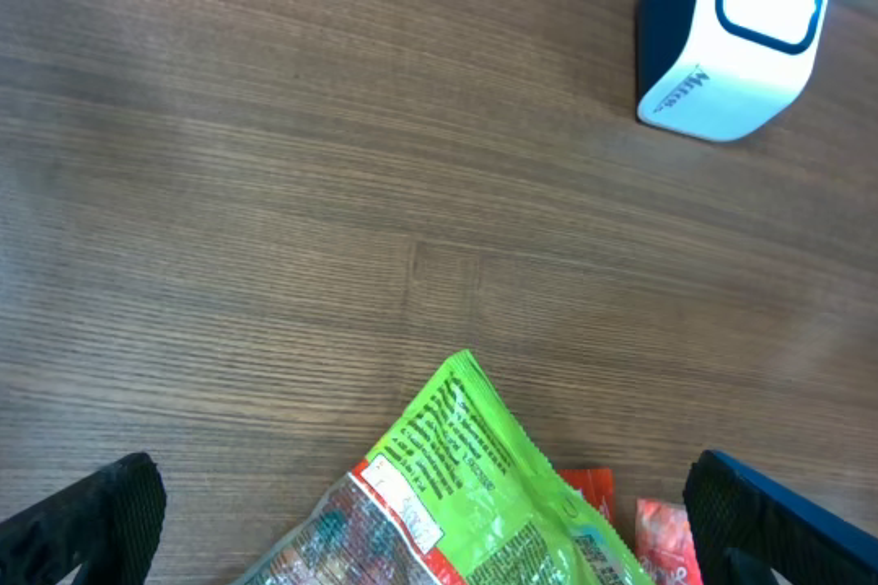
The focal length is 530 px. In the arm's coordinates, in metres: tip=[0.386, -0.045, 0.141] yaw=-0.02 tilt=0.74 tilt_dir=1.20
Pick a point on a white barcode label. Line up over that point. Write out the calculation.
White barcode label: pixel (381, 475)
Going straight down, the gripper lands at: (322, 444)
Gap right in the picture: about 0.021 m
Gap up in the picture: about -0.011 m
Picture right, in the arm's axes = (cos(yaw), sin(yaw)) = (cos(-0.02), sin(-0.02)) = (1.000, -0.020)
Picture up, in the arm's axes = (-sin(yaw), cos(yaw)) = (0.020, 1.000)
Move = gap right * picture right + gap up * picture up = 0.021 * (1.000, -0.020) + (-0.011) * (0.020, 1.000) = (0.021, -0.011) m
Target = tip + move = (0.386, -0.045) + (0.021, -0.011) = (0.407, -0.056) m
Length of the move = sqrt(0.021^2 + (-0.011)^2) = 0.024 m
Lined up already (within 0.02 m)? 0.024 >= 0.02, so no
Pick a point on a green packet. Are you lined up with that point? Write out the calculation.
Green packet: pixel (453, 512)
Going straight down, the gripper lands at: (322, 444)
Gap right in the picture: about 0.054 m
Gap up in the picture: about -0.028 m
Picture right, in the arm's axes = (cos(yaw), sin(yaw)) = (cos(-0.02), sin(-0.02)) = (1.000, -0.020)
Picture up, in the arm's axes = (-sin(yaw), cos(yaw)) = (0.020, 1.000)
Move = gap right * picture right + gap up * picture up = 0.054 * (1.000, -0.020) + (-0.028) * (0.020, 1.000) = (0.053, -0.029) m
Target = tip + move = (0.386, -0.045) + (0.053, -0.029) = (0.439, -0.074) m
Length of the move = sqrt(0.053^2 + (-0.029)^2) = 0.060 m
Lined up (within 0.02 m)? 0.060 >= 0.02, so no
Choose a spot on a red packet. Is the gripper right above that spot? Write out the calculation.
Red packet: pixel (592, 481)
Going straight down, the gripper lands at: (322, 444)
Gap right in the picture: about 0.136 m
Gap up in the picture: about -0.019 m
Picture right, in the arm's axes = (cos(yaw), sin(yaw)) = (cos(-0.02), sin(-0.02)) = (1.000, -0.020)
Picture up, in the arm's axes = (-sin(yaw), cos(yaw)) = (0.020, 1.000)
Move = gap right * picture right + gap up * picture up = 0.136 * (1.000, -0.020) + (-0.019) * (0.020, 1.000) = (0.136, -0.022) m
Target = tip + move = (0.386, -0.045) + (0.136, -0.022) = (0.522, -0.067) m
Length of the move = sqrt(0.136^2 + (-0.022)^2) = 0.138 m
Lined up (within 0.02 m)? 0.138 >= 0.02, so no
